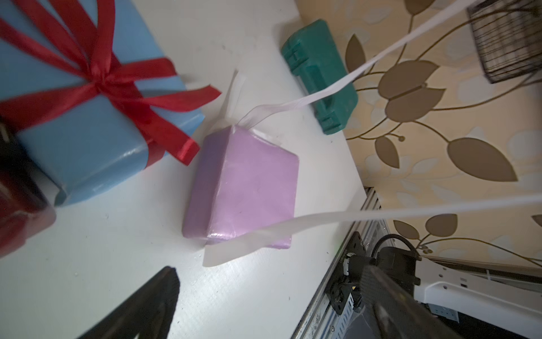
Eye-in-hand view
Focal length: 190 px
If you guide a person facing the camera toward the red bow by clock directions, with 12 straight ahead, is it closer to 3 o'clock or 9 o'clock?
3 o'clock

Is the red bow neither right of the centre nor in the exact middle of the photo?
yes

